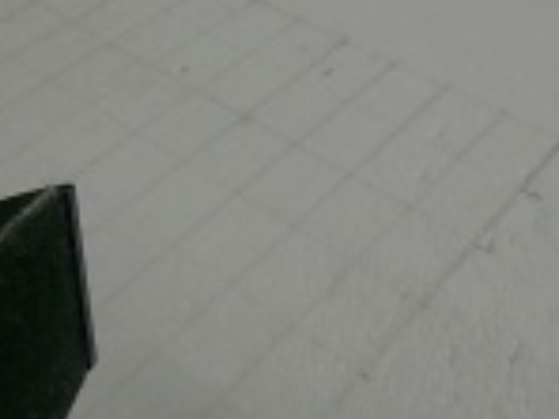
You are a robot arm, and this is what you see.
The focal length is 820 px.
1. please estimate depth for pixel (x=115, y=337)
A) 0.19 m
B) 0.12 m
A) 0.19 m
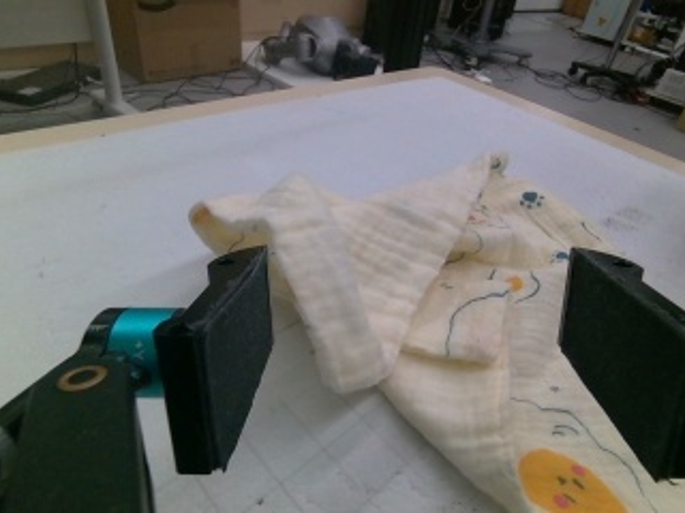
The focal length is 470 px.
2. please estimate depth for pixel (x=101, y=142)
A) 0.34 m
B) 0.20 m
A) 0.34 m
